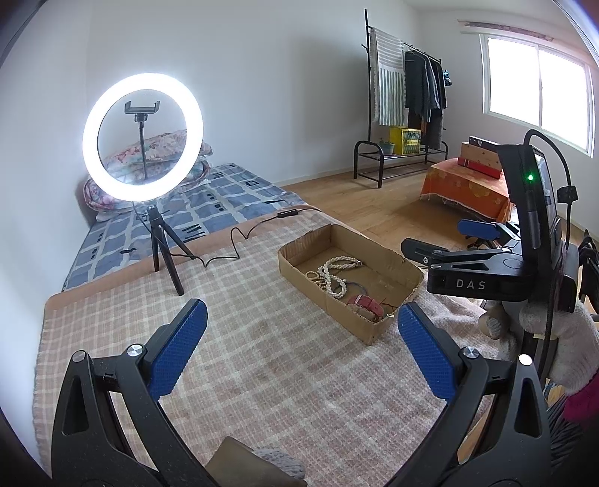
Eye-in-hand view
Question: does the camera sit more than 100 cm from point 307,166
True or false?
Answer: true

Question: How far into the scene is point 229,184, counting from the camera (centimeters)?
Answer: It's 118.6 cm away.

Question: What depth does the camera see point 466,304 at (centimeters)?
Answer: It's 38.0 cm away.

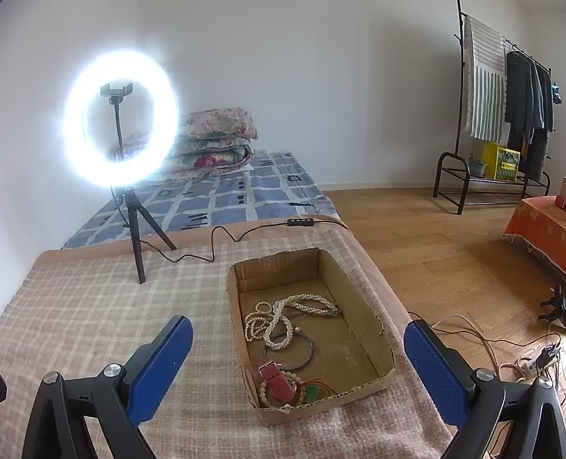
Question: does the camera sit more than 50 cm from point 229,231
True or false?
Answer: true

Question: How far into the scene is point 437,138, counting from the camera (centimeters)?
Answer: It's 175.6 cm away.

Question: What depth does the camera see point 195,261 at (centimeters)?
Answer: It's 54.9 cm away.

